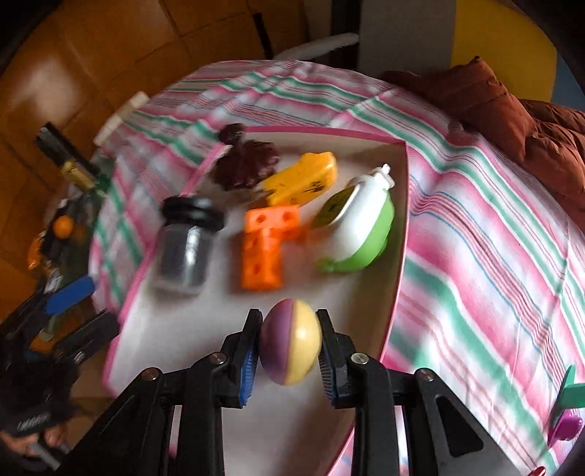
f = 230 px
| the purple-and-yellow egg-shaped toy width estimate (centimeters) | 3 |
| more distant of the purple-and-yellow egg-shaped toy / the tray | tray |
| true distance the tray at x=397, y=256 to the purple-and-yellow egg-shaped toy at x=291, y=342 (centimeters) | 9 |
